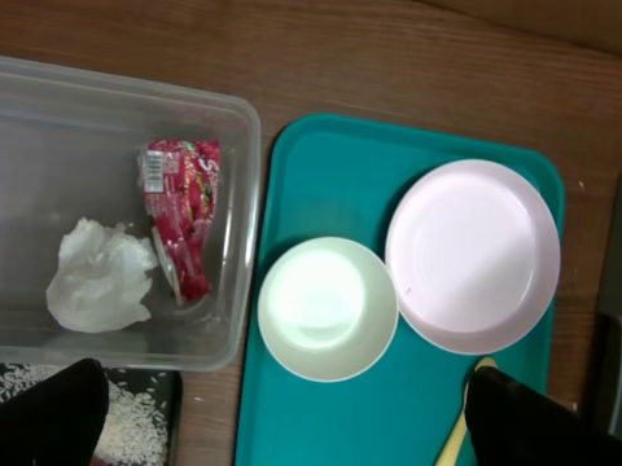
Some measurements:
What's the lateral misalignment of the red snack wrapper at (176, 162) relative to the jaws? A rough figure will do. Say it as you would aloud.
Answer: Nine centimetres left
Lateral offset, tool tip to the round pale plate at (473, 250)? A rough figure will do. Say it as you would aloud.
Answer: Nineteen centimetres right
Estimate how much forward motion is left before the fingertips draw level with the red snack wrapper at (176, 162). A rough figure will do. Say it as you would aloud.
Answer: Twenty-seven centimetres
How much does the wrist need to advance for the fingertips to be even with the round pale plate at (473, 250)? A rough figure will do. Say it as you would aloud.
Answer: Thirty centimetres
